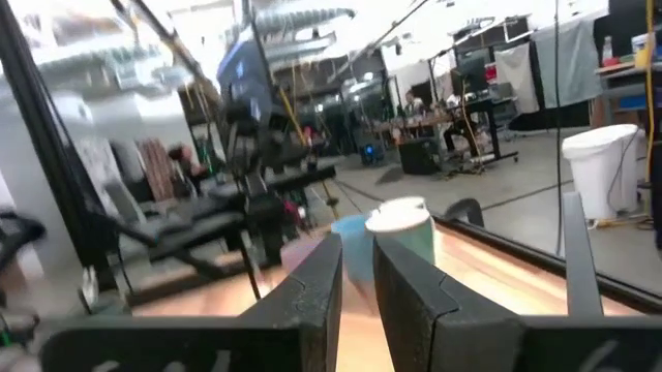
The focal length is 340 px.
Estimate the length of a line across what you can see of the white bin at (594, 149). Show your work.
Actual size ≈ 61.2 cm
Edges: (598, 129), (623, 209)
Size in pixels = sqrt((623 - 598)^2 + (209 - 129)^2) = 84 px
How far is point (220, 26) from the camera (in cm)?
426.0
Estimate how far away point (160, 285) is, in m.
0.772
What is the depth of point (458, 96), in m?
4.634
